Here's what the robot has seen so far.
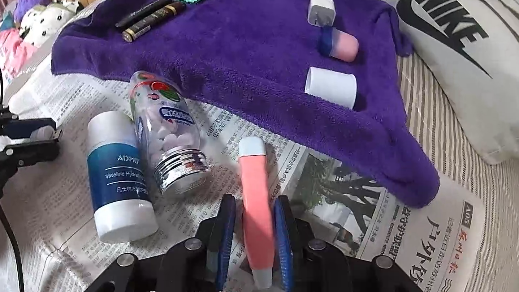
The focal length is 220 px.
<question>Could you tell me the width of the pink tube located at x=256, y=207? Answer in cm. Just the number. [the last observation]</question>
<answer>1.5</answer>
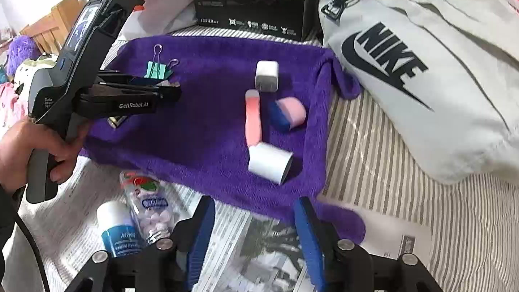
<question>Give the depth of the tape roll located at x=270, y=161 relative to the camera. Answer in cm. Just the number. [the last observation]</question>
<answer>18.1</answer>
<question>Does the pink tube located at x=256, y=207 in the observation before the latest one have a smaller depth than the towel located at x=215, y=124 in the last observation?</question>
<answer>Yes</answer>
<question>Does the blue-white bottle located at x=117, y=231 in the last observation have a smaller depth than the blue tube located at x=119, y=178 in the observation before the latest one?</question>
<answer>No</answer>
